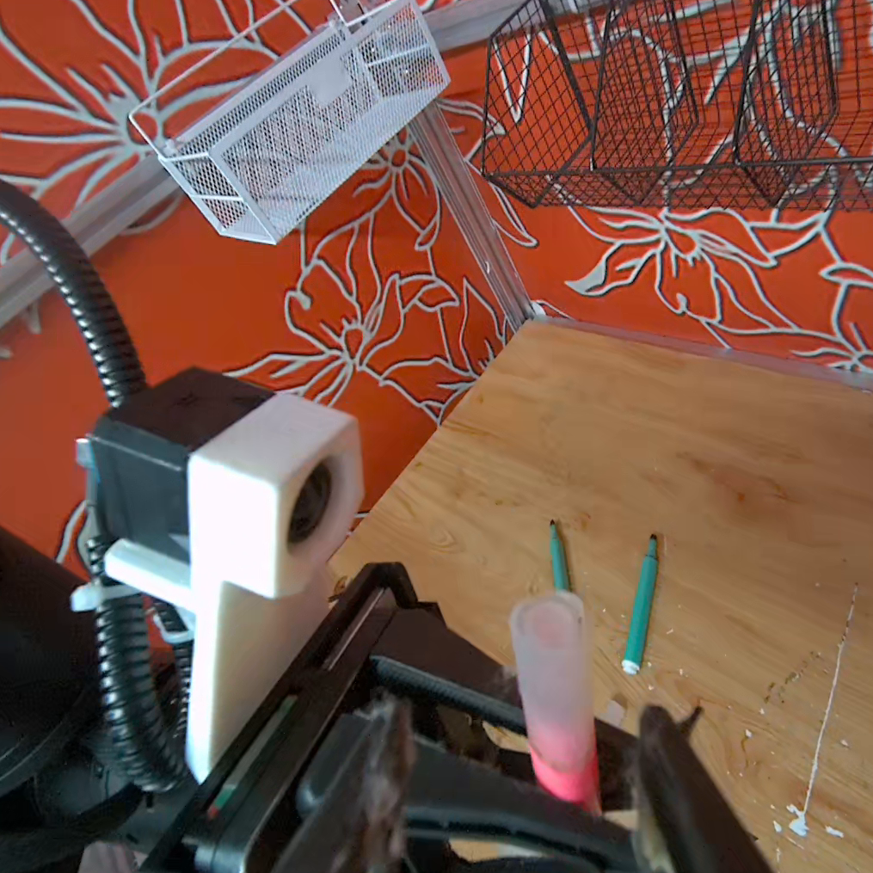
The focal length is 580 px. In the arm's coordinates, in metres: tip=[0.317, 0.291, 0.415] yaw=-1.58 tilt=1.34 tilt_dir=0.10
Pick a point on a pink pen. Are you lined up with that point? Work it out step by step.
Pink pen: pixel (571, 789)
Spot straight below the gripper: (611, 825)
Error right in the image ≈ -0.007 m
Error up in the image ≈ 0.007 m
Image right, in the arm's axes = (cos(yaw), sin(yaw)) = (cos(-1.58), sin(-1.58)) = (-0.009, -1.000)
Image up, in the arm's axes = (-sin(yaw), cos(yaw)) = (1.000, -0.009)
Move = error right · image right + error up · image up = -0.007 · (-0.009, -1.000) + 0.007 · (1.000, -0.009) = (0.007, 0.007) m
New position = tip + move = (0.317, 0.291) + (0.007, 0.007) = (0.324, 0.298) m
Length of the move = √(0.007² + 0.007²) = 0.010 m
Lined up (within 0.02 m)? 0.010 < 0.02, so yes
